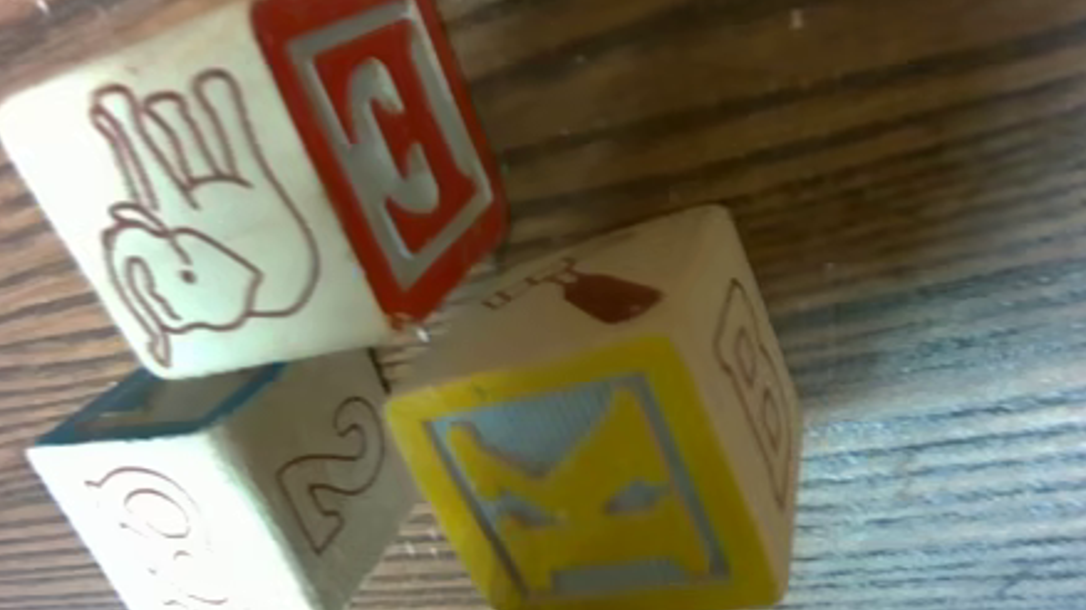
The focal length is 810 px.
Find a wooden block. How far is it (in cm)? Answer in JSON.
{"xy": [256, 167], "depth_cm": 6.5}
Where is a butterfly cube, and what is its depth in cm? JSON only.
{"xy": [224, 477], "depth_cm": 8.7}
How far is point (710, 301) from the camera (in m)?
0.073
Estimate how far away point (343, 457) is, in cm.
10.2
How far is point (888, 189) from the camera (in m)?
0.082
